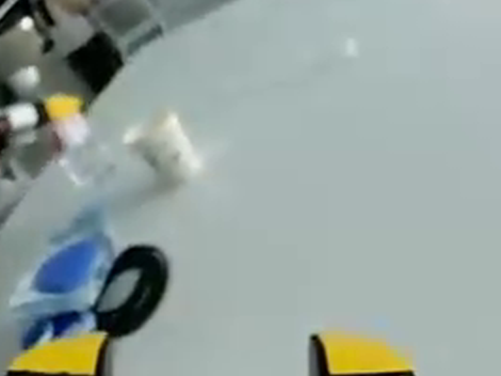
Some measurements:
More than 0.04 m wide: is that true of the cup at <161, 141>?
yes

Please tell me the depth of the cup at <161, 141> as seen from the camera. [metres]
It's about 0.456 m away.

